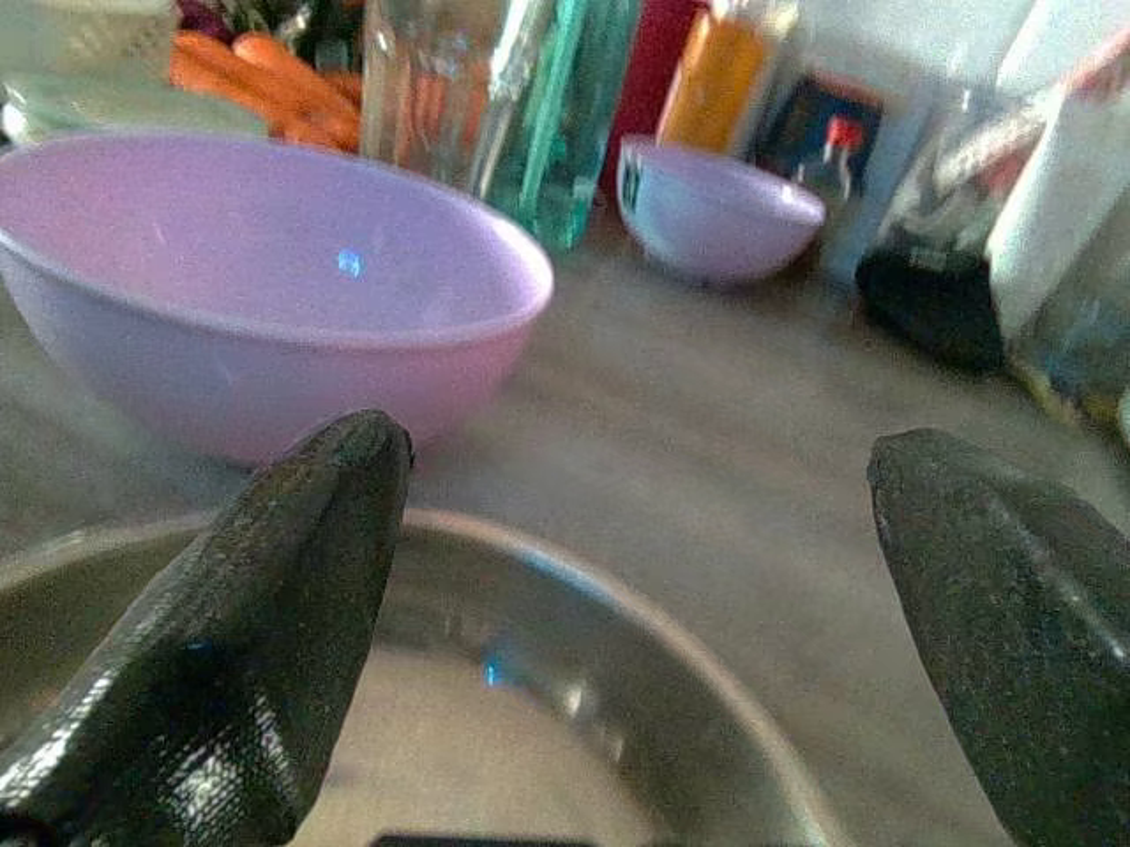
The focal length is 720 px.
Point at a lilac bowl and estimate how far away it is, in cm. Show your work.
Pixel: (708, 237)
Edge pixels: (618, 193), (807, 243)
Size in pixels = √((807 − 618)² + (243 − 193)²) = 196 px
Actual size ≈ 11.5 cm
Depth = focal length × actual size / size in pixels = 720 × 11.5 / 196 = 42.2 cm
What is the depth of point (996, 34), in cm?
49.6
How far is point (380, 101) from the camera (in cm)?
30.7
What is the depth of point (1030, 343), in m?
0.468
